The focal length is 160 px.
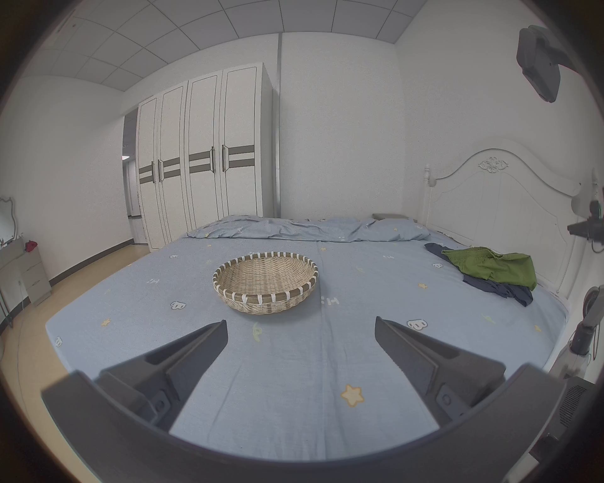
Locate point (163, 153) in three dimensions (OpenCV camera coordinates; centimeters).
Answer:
(-141.9, -90.5, 122.9)

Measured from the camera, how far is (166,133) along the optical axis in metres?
1.16

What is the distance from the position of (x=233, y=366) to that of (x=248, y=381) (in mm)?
40

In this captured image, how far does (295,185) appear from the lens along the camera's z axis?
1.84 metres

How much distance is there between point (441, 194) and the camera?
1076 millimetres

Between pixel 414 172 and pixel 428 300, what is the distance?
1.70m

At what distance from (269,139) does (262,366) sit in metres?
1.83

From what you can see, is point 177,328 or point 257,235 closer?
point 177,328

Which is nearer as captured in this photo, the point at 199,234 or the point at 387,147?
the point at 199,234

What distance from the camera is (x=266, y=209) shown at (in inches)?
61.13

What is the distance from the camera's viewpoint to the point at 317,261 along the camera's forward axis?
64.3 cm

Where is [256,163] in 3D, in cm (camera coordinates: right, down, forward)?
(-38.2, -67.1, 129.0)

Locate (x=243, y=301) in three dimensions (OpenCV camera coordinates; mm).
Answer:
(-114, 118, 300)

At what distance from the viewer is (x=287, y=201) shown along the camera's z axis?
1.90 metres

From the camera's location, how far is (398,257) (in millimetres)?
686

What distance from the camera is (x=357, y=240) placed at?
0.90 m

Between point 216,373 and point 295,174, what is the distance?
6.163 feet

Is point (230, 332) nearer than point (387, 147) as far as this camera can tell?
Yes

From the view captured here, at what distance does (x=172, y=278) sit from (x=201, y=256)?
0.674 ft

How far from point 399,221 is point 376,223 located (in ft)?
0.69

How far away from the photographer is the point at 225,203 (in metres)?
1.40

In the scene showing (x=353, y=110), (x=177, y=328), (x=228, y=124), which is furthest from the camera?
(x=353, y=110)

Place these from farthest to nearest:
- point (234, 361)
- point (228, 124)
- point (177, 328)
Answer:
point (228, 124) → point (177, 328) → point (234, 361)
